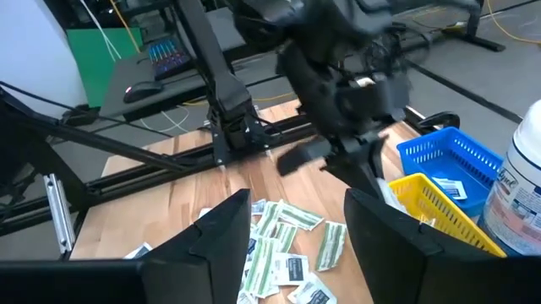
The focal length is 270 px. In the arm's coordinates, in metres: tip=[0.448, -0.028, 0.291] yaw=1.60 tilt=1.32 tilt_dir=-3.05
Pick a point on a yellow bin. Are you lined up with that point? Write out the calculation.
Yellow bin: pixel (427, 203)
Where the gripper would land if lowered straight down: below the picture
Offset right in the picture ~ 0.158 m
Offset up in the picture ~ 0.208 m
Picture right, in the arm's axes = (cos(yaw), sin(yaw)) = (cos(1.60), sin(1.60)) = (-0.029, 1.000)
Picture up, in the arm's axes = (-sin(yaw), cos(yaw)) = (-1.000, -0.029)
Move = offset right * picture right + offset up * picture up = 0.158 * (-0.029, 1.000) + 0.208 * (-1.000, -0.029) = (-0.213, 0.152) m
Goal = tip + move = (0.448, -0.028) + (-0.213, 0.152) = (0.235, 0.124) m
Distance to move = sqrt((-0.213)**2 + 0.152**2) = 0.262 m
Lined up (within 0.02 m)? 0.262 >= 0.02, so no
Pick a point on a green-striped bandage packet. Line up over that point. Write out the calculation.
Green-striped bandage packet: pixel (331, 247)
Where the gripper would land if lowered straight down: below the picture
Offset right in the picture ~ 0.006 m
Offset up in the picture ~ 0.169 m
Picture right, in the arm's axes = (cos(yaw), sin(yaw)) = (cos(1.60), sin(1.60)) = (-0.029, 1.000)
Picture up, in the arm's axes = (-sin(yaw), cos(yaw)) = (-1.000, -0.029)
Move = offset right * picture right + offset up * picture up = 0.006 * (-0.029, 1.000) + 0.169 * (-1.000, -0.029) = (-0.169, 0.001) m
Goal = tip + move = (0.448, -0.028) + (-0.169, 0.001) = (0.279, -0.027) m
Distance to move = sqrt((-0.169)**2 + 0.001**2) = 0.169 m
Lined up to begin with (within 0.02 m)? 0.169 >= 0.02, so no
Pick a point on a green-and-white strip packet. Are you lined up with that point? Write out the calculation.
Green-and-white strip packet: pixel (297, 216)
Where the gripper would land if lowered straight down: below the picture
Offset right in the picture ~ -0.040 m
Offset up in the picture ~ 0.235 m
Picture right, in the arm's axes = (cos(yaw), sin(yaw)) = (cos(1.60), sin(1.60)) = (-0.029, 1.000)
Picture up, in the arm's axes = (-sin(yaw), cos(yaw)) = (-1.000, -0.029)
Move = offset right * picture right + offset up * picture up = -0.040 * (-0.029, 1.000) + 0.235 * (-1.000, -0.029) = (-0.234, -0.047) m
Goal = tip + move = (0.448, -0.028) + (-0.234, -0.047) = (0.214, -0.075) m
Distance to move = sqrt((-0.234)**2 + (-0.047)**2) = 0.239 m
Lined up (within 0.02 m)? 0.239 >= 0.02, so no
